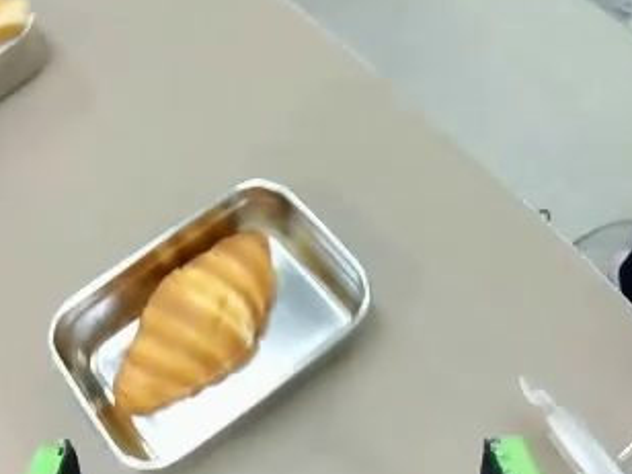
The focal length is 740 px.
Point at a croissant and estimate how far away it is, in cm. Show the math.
Position in the image: (208, 312)
Opposite edges: (115, 380), (274, 274)
Apparent size = sqrt((274 - 115)^2 + (380 - 274)^2) = 191 px
Real size ≈ 12.4 cm
Depth = focal length * real size / apparent size = 740 * 12.4 / 191 = 48.0 cm
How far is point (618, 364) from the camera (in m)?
0.439
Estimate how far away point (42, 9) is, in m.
0.684
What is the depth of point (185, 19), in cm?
64.5
